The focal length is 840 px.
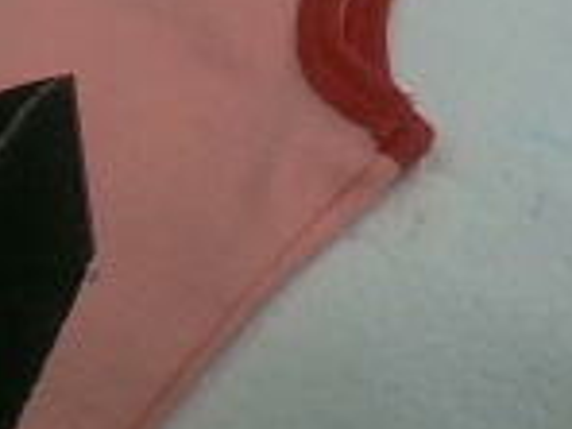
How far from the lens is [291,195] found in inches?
5.87

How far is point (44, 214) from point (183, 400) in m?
0.046

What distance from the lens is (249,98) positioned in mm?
164

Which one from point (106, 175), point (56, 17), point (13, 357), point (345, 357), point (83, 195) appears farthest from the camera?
point (56, 17)

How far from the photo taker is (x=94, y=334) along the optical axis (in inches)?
5.41

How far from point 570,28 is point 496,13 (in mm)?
15

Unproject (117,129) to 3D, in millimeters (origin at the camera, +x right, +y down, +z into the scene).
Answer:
(-32, -17, 163)

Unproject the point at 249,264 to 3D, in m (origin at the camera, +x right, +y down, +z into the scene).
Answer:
(-0.006, 0.008, 0.142)

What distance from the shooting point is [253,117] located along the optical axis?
0.161 m

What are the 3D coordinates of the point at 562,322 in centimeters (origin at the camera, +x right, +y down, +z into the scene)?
(4.3, 1.6, 13.0)

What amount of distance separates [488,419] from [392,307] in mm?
23

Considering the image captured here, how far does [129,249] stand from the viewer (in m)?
0.146

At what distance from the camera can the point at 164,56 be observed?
0.571 feet

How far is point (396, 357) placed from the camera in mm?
129

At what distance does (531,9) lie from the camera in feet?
0.562

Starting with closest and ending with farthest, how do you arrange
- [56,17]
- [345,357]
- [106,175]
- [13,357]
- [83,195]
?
[13,357]
[83,195]
[345,357]
[106,175]
[56,17]

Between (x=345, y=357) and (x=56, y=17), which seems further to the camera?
(x=56, y=17)

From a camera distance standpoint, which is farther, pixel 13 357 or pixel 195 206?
pixel 195 206

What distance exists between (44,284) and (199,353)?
0.043 m

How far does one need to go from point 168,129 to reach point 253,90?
0.060 feet

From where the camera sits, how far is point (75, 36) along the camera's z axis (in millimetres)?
180

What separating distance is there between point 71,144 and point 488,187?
0.247ft
